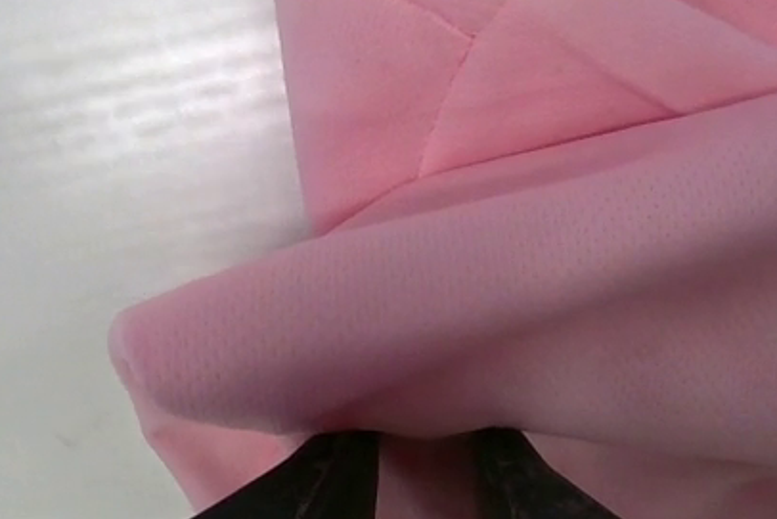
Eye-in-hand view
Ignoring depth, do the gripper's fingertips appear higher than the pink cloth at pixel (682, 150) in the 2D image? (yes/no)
No
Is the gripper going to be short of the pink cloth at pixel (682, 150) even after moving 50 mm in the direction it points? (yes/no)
No
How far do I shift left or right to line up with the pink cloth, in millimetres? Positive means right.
44
